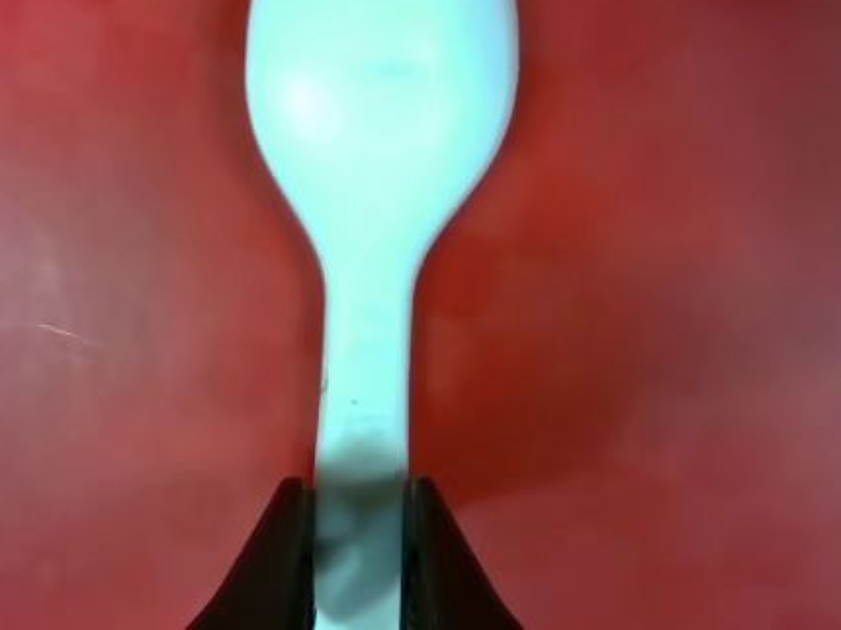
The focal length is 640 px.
From the end effector fingertips to the white spoon it is 7.0 centimeters.
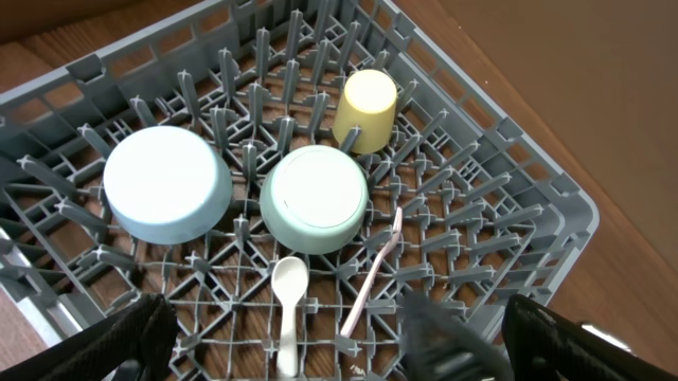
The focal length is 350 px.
From the end effector fingertips to the spoon at (290, 271) it is 28.3 centimeters.
